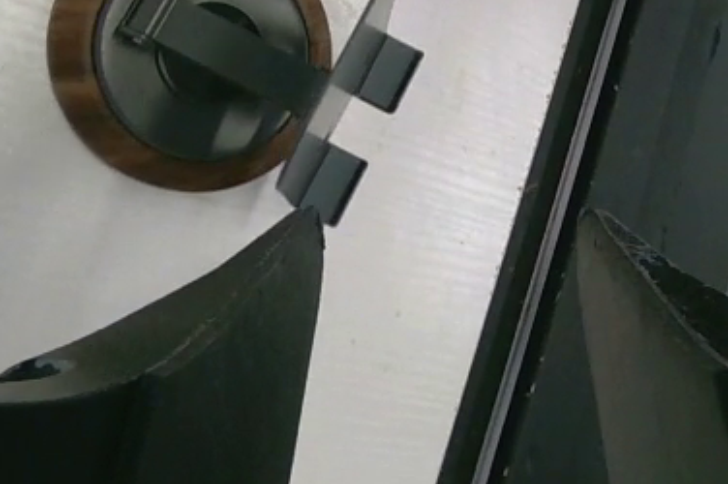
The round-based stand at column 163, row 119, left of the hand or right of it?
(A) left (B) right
(A)

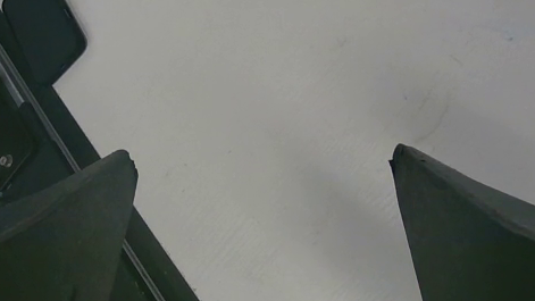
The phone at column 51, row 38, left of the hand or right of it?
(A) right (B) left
(B)

